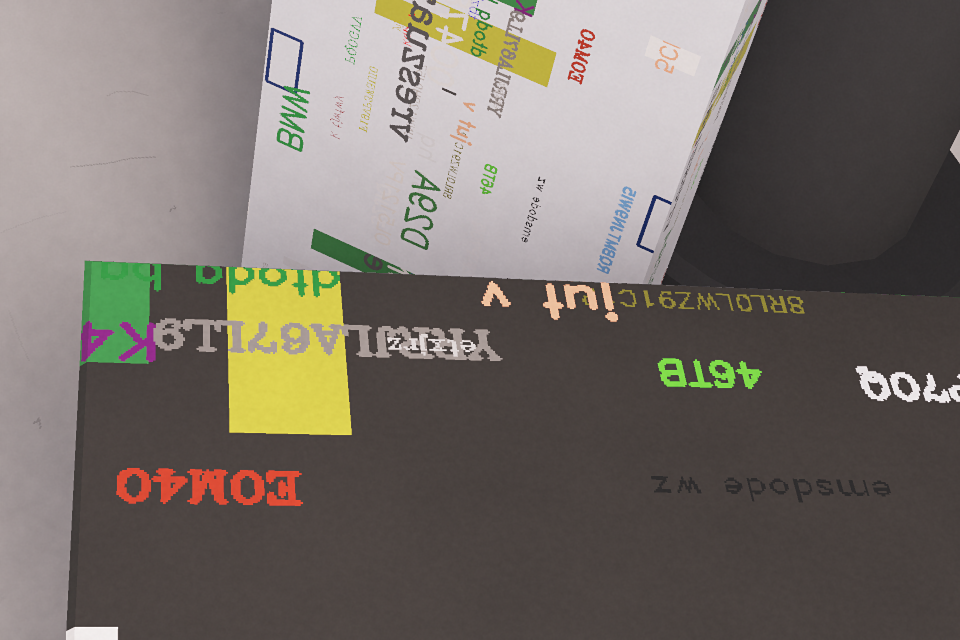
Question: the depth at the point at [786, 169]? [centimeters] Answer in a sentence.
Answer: The z-distance from the camera to the point at [786, 169] is 44.9 cm.

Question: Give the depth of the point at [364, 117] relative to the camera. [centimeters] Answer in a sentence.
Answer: The depth of the point at [364, 117] is 36.2 cm.

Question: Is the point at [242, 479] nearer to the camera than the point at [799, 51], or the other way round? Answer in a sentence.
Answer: Of the point at [799, 51] and the point at [242, 479], the camera is closer to the point at [242, 479].

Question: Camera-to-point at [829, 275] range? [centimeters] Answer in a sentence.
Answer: The estimated depth of the point at [829, 275] from the camera is 46.6 cm.

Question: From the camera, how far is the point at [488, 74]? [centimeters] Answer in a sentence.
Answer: In camera coordinates, the point at [488, 74] has a depth of 34.1 cm.

